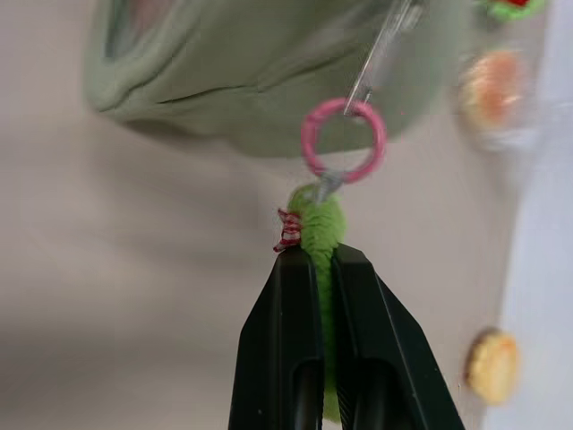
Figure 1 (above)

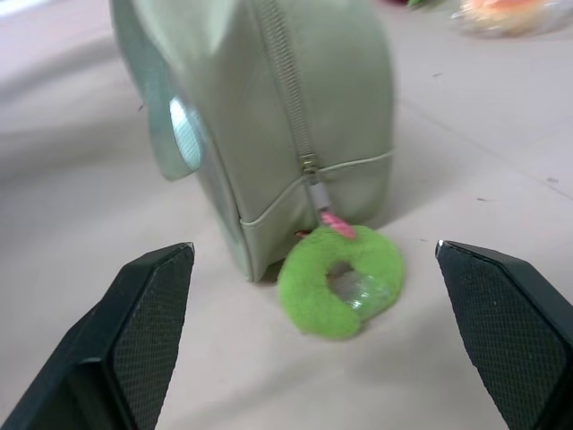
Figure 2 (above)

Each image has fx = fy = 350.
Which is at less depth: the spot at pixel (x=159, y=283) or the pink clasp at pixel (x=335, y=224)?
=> The spot at pixel (x=159, y=283).
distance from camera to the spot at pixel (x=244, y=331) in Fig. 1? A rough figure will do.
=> ~7 centimetres.
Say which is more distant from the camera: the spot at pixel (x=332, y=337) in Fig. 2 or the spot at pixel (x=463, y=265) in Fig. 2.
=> The spot at pixel (x=332, y=337) in Fig. 2.
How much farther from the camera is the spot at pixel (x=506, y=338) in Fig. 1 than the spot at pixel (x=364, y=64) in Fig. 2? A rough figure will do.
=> 26 centimetres.
